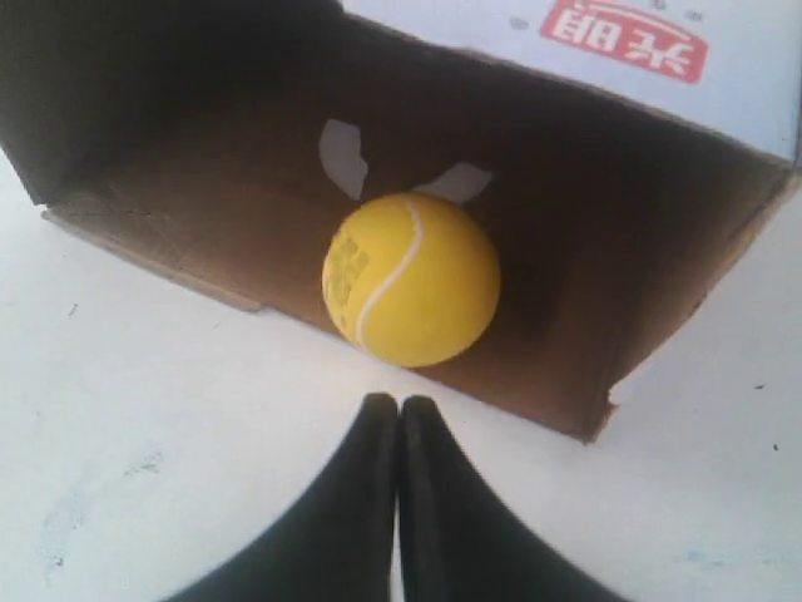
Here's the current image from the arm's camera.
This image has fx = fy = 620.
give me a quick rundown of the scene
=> A yellow ball with a white curved seam sits at the opening of a cardboard carton on a scuffed white surface. The carton is brown inside and white outside, with a red label carrying white characters. Dark gripper fingers reach in from the bottom edge.
Find the left/right offset of the open cardboard box at 627,276 relative to the tips of the gripper. Use cm.
=> right 8.5
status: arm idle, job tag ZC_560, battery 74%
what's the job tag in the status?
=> ZC_560
What's the planar correction from the current tool axis to the yellow tennis ball at 412,279 in cm?
=> right 0.5, then up 1.4
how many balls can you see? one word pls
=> One
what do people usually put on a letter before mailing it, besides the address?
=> A postage stamp
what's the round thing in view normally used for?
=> Playing tennis
